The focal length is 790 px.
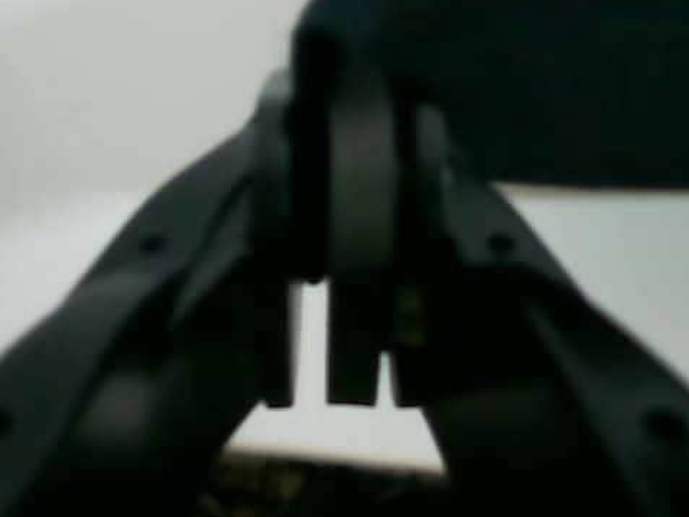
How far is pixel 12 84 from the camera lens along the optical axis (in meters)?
0.23

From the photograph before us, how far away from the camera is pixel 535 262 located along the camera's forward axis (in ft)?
0.28

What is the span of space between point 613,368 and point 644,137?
13.6cm

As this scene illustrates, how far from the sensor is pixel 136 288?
0.08 m

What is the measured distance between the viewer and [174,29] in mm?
216

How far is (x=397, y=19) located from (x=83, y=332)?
136 millimetres

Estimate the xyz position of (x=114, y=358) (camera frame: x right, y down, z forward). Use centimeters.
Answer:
(-2.0, 0.9, 7.0)

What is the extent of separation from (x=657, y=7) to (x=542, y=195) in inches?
2.13

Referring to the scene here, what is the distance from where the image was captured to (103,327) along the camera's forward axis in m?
0.07

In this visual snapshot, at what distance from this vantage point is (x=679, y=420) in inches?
2.58

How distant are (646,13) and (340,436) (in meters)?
0.13

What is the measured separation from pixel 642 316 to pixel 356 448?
80 mm

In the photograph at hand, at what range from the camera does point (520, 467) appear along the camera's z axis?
0.259 ft

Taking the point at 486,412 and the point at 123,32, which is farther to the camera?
the point at 123,32

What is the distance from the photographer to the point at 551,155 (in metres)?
0.19

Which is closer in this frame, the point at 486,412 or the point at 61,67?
the point at 486,412

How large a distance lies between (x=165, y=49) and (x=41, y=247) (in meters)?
0.07

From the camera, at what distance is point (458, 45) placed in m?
0.19

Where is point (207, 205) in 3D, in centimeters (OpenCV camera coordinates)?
(-1.6, -0.6, 9.3)

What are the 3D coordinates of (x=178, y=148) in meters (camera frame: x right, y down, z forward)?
(-0.047, -0.031, 0.217)
